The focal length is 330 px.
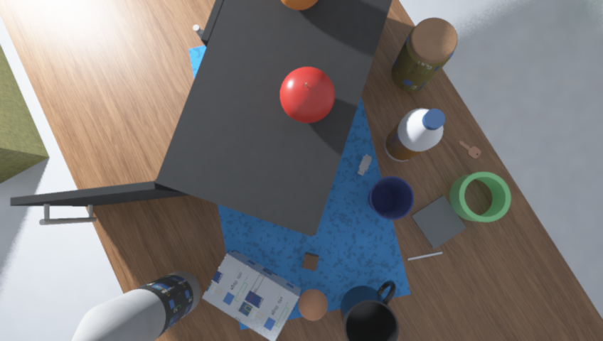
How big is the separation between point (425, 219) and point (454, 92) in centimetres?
27.7

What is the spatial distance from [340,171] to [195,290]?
1.240 feet

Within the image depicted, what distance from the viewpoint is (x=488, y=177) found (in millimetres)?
622

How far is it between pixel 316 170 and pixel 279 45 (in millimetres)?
214

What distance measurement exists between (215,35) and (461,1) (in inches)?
64.05

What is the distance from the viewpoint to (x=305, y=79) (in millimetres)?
446

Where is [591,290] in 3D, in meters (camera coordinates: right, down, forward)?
(1.319, 0.545, 1.488)

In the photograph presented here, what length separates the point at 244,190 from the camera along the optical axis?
0.507 m

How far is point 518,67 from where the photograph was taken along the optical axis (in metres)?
1.625

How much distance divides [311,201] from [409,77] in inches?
12.84

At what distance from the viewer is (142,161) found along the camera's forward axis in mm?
714

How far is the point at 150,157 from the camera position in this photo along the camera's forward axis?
71.4cm

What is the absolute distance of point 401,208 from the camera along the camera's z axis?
607 mm

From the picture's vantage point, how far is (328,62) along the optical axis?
52.3 cm

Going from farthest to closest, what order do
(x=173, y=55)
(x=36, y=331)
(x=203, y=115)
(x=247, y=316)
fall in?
(x=36, y=331) → (x=173, y=55) → (x=247, y=316) → (x=203, y=115)

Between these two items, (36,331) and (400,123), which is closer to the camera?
(400,123)

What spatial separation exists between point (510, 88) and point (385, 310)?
1.471 metres

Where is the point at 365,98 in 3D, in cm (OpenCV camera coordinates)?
(13.7, -15.5, 70.2)

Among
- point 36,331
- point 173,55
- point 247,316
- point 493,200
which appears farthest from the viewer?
point 36,331

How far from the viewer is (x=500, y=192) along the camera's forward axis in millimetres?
630

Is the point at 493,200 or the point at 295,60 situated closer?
the point at 295,60

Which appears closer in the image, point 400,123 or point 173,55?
point 400,123

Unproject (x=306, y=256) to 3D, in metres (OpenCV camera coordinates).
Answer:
(0.009, 0.170, 0.643)
